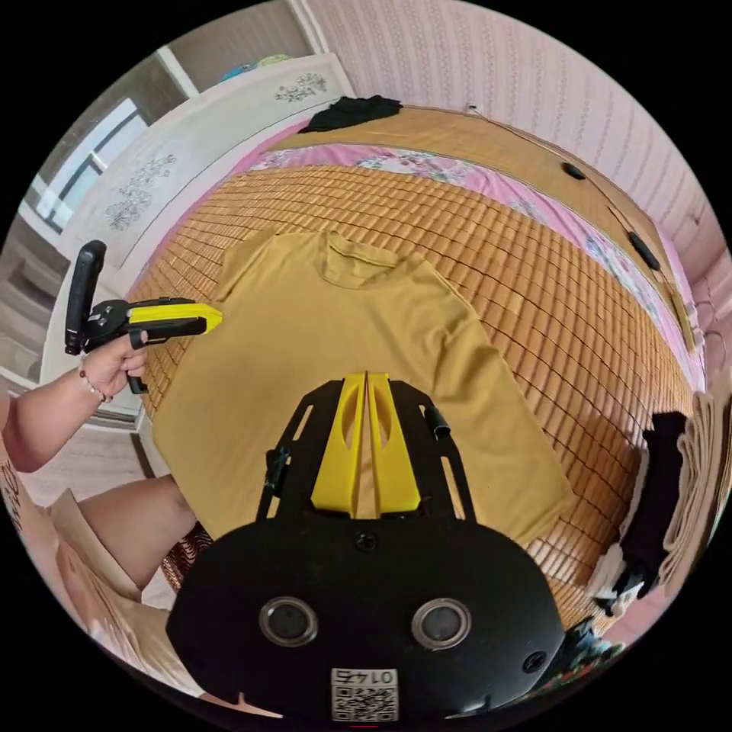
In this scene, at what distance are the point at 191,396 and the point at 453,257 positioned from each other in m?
0.451

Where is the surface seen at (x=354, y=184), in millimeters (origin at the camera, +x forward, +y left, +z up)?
(340, 26, 389)

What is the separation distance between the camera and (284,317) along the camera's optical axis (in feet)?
0.910

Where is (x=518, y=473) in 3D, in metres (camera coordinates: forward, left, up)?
(0.180, -0.162, -0.108)

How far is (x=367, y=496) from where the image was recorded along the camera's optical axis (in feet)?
0.677

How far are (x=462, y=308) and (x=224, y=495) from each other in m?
0.396

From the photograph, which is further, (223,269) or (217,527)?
(223,269)

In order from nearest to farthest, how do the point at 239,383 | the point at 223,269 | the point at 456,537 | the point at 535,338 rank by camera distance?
the point at 456,537, the point at 535,338, the point at 239,383, the point at 223,269

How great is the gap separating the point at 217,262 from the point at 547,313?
589 mm

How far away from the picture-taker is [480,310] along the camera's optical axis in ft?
0.756

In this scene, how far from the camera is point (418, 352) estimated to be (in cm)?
23.4

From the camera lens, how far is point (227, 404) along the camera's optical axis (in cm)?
25.9

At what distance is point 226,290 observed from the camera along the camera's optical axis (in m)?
0.316

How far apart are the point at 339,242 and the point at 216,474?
0.391m

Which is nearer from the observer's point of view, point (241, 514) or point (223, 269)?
point (241, 514)

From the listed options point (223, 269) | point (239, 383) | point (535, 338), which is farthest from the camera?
point (223, 269)

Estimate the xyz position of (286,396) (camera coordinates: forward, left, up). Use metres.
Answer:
(0.246, 0.098, -0.028)

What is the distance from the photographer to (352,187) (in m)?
0.337

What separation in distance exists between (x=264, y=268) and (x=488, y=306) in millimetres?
347

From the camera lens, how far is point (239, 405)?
255 millimetres

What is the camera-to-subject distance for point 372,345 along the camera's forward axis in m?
0.246

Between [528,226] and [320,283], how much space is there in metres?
0.365

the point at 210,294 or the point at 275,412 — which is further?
the point at 210,294
